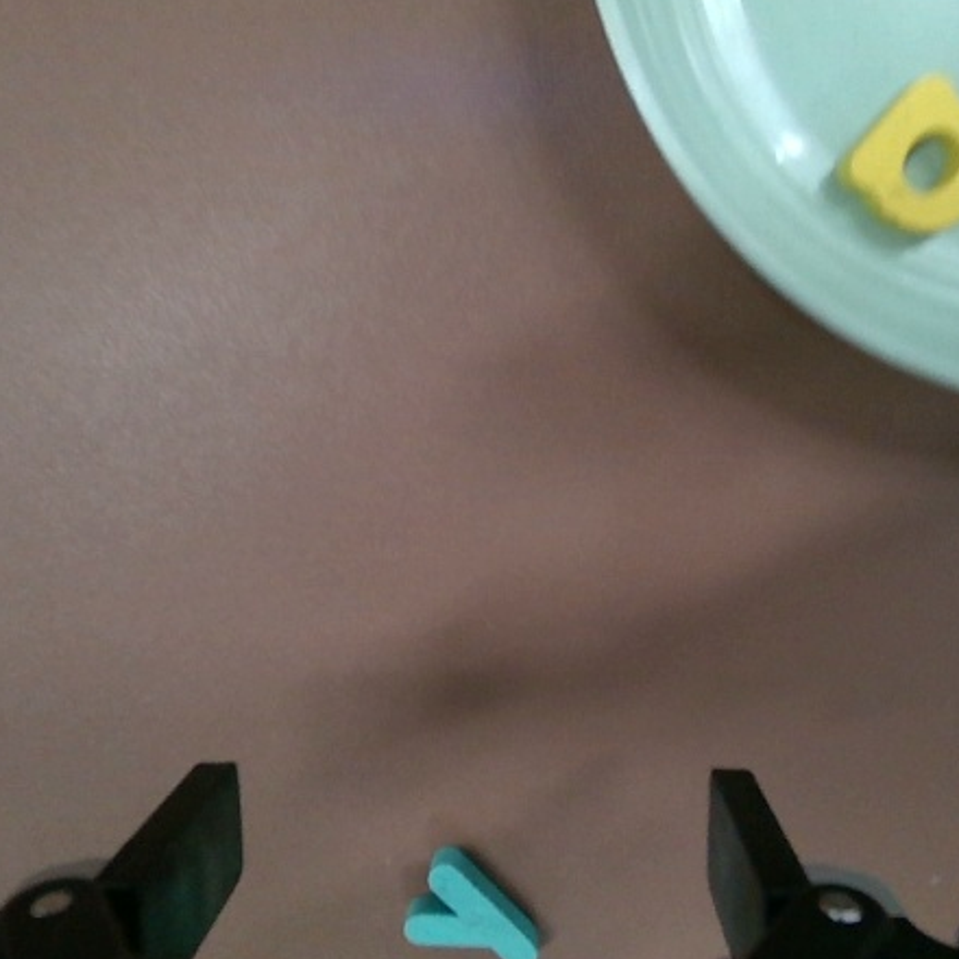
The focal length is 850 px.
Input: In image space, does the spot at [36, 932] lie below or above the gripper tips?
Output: below
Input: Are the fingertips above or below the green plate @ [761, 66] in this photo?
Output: below
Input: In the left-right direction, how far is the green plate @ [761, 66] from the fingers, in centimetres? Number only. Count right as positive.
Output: 5.4
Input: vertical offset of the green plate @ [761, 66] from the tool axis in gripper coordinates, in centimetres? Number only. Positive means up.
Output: 14.0
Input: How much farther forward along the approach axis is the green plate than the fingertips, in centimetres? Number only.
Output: 1.3
